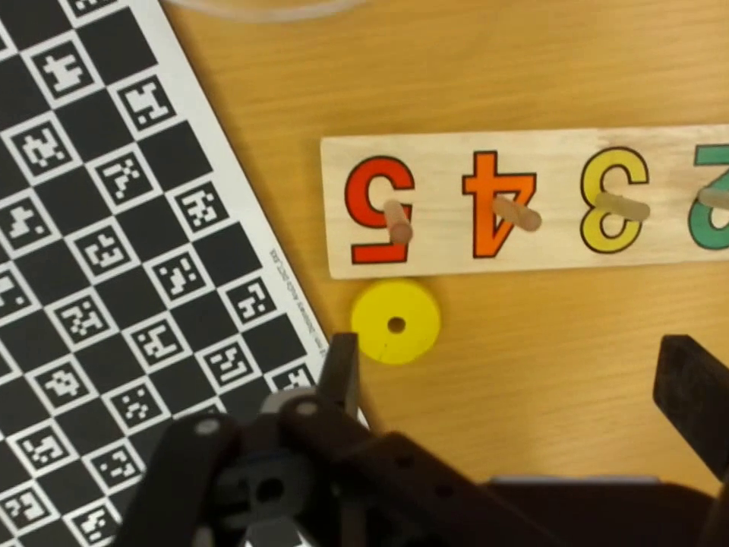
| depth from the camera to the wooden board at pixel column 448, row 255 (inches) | 8.5 |
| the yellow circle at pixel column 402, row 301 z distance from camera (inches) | 8.7 |
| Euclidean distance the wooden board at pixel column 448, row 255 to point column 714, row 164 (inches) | 4.3 |
